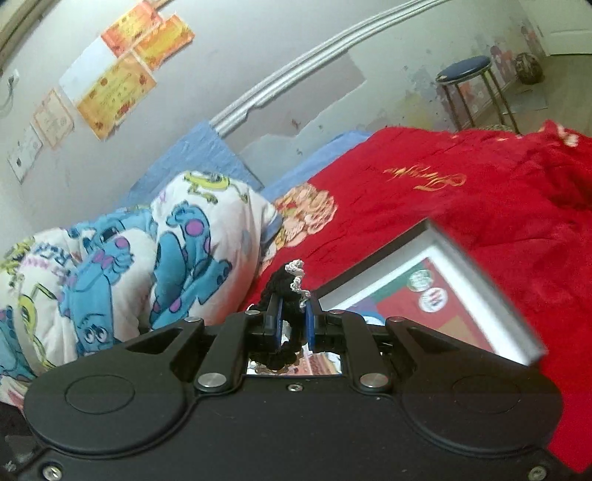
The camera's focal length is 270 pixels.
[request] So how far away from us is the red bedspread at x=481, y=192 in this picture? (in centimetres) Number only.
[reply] 29.9
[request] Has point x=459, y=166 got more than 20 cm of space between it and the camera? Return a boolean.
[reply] true
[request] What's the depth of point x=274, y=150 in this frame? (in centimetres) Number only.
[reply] 118.9
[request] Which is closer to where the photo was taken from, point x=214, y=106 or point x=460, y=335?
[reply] point x=460, y=335
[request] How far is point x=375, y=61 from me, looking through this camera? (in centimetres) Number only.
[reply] 113.2
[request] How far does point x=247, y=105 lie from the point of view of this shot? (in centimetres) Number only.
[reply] 110.2
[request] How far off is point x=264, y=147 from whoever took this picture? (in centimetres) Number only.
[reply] 117.7
